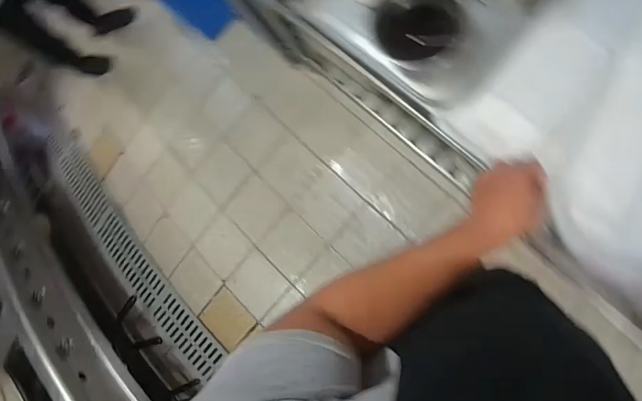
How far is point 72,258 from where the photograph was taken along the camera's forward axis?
5.054 feet

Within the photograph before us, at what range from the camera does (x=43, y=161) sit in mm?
2071

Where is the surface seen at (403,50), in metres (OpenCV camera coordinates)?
(0.164, -0.305, 0.811)

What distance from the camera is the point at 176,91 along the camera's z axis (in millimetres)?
1663

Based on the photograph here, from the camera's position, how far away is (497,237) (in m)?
0.472

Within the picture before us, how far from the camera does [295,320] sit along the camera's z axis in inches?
15.85

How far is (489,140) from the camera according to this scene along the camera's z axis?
1.928 feet

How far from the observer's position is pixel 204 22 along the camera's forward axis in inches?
61.78

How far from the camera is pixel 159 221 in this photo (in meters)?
1.705

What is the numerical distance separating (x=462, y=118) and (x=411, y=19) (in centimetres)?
30.7

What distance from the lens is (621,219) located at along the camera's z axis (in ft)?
1.689

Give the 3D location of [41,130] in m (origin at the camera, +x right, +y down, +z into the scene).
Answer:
(-1.682, -0.347, 2.094)

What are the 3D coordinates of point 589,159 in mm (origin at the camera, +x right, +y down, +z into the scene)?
(392, -52, 532)

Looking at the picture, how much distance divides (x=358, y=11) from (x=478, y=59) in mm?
209
